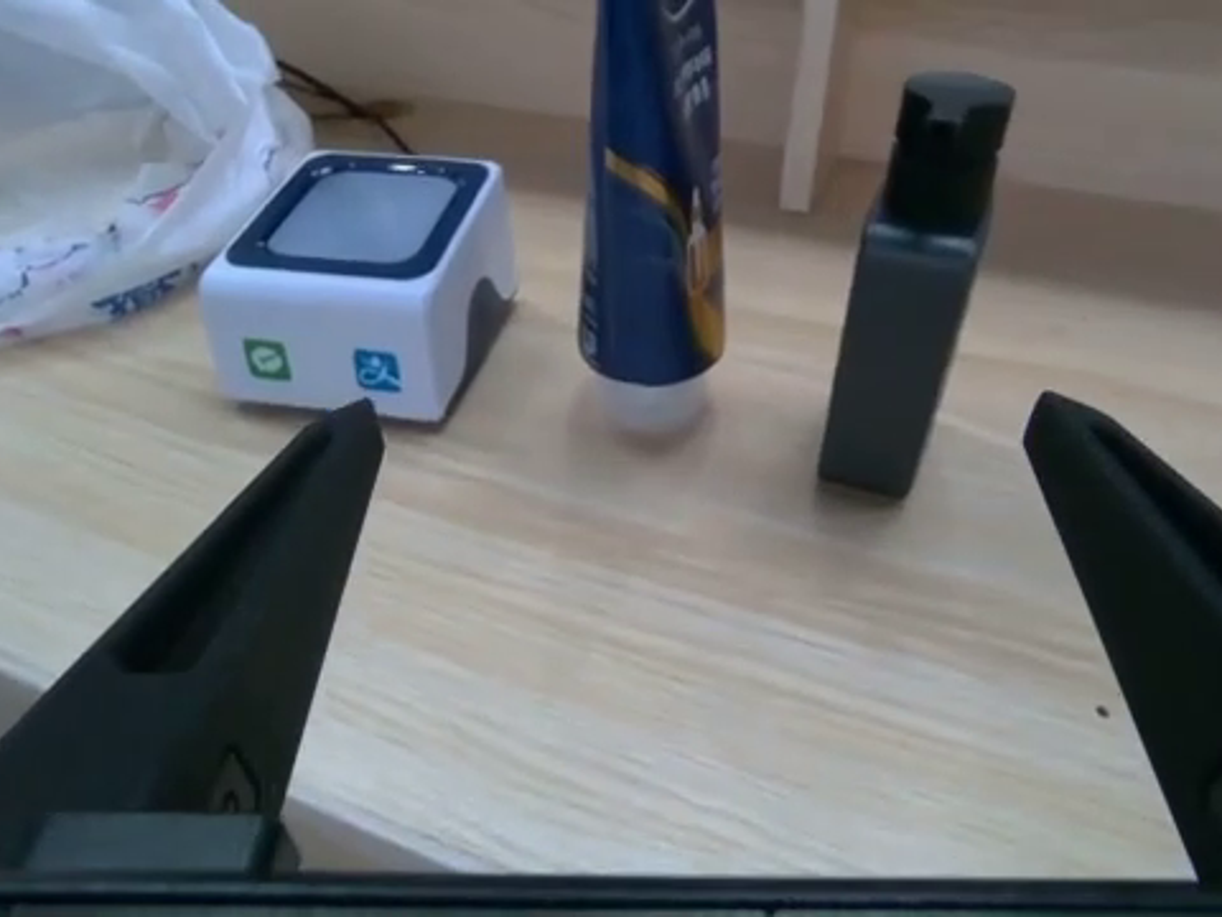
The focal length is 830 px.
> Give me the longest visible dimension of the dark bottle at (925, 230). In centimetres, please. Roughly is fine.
~14 cm
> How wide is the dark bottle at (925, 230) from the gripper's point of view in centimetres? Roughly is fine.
~3 cm
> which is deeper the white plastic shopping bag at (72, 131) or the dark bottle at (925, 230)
the white plastic shopping bag
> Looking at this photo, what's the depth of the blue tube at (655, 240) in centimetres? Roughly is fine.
~27 cm
